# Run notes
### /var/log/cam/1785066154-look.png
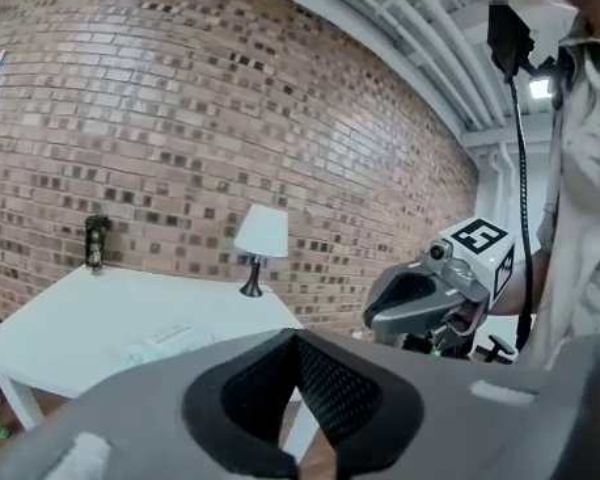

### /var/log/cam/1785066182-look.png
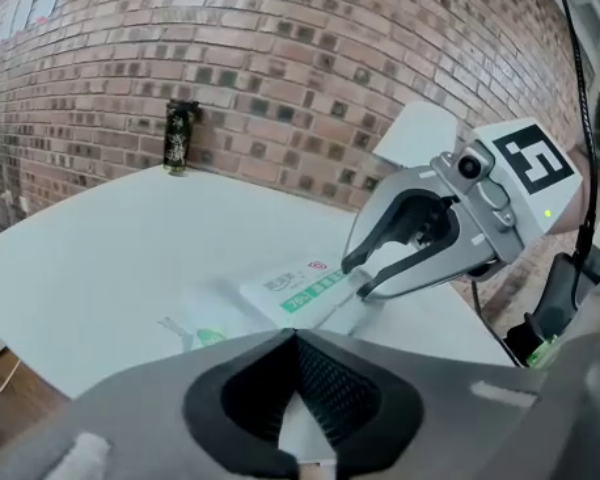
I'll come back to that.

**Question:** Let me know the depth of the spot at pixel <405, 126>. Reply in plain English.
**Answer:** The spot at pixel <405, 126> sits 16 inches from the camera.

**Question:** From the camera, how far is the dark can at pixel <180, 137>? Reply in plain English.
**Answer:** Seen from the camera, the dark can at pixel <180, 137> lies at a depth of 17 inches.

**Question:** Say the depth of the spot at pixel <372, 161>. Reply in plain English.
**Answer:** The range from the camera to the spot at pixel <372, 161> is 23 inches.

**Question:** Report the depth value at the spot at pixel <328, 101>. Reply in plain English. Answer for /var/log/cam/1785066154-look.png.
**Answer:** Judging by eye, the spot at pixel <328, 101> is 36 inches from the camera.

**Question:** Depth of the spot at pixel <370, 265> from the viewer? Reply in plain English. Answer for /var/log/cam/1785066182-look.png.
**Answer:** Relative to the camera, the spot at pixel <370, 265> sits at a depth of 15 inches.

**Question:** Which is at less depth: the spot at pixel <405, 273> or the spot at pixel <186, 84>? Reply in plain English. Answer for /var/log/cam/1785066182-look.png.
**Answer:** Checking the spot at pixel <405, 273> against the spot at pixel <186, 84>, the one with less depth is the spot at pixel <405, 273>.

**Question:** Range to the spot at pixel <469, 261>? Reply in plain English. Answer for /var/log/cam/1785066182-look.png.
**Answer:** The photo places the spot at pixel <469, 261> at a depth of 5 inches.

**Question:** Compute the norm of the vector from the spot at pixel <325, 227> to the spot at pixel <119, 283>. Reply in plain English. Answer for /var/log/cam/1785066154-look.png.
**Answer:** The spot at pixel <325, 227> and the spot at pixel <119, 283> are 37 inches apart.

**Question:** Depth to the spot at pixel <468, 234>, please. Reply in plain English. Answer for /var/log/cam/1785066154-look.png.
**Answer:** Looking through the camera, the spot at pixel <468, 234> is about 8 inches away.

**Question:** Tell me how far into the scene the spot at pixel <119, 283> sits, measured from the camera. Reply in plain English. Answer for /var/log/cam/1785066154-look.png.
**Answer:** Measured from the camera, the spot at pixel <119, 283> is 20 inches away.

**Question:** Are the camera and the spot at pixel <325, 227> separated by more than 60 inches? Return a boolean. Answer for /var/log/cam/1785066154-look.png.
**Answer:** false

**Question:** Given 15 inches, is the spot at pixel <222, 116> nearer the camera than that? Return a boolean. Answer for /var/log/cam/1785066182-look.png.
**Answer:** false

